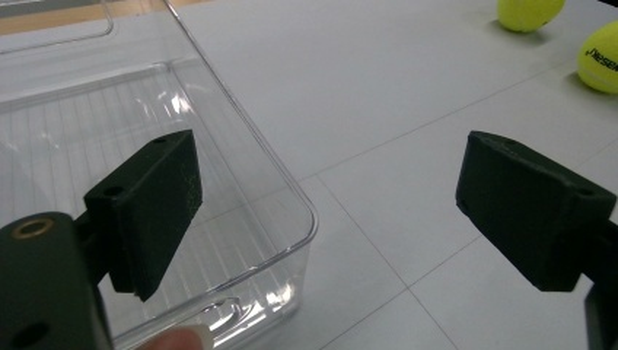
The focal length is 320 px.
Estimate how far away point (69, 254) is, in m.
0.056
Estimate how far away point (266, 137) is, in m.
0.233
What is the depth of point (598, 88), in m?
0.300
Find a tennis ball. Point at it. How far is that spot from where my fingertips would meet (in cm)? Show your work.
Where the fingertips would meet: pixel (322, 161), depth ≈ 10.8 cm
Tennis ball: pixel (598, 59), depth ≈ 28.4 cm
Ahead = object depth − fingertip depth = 28.4 − 10.8 = 17.6 cm
Right of the fingertips ≈ 25.6 cm
Down from the fingertips ≈ -10.0 cm
Distance = √(ahead² + right² + down²) = √(17.6² + 25.6² + (-10.0)²) = 32.6 cm
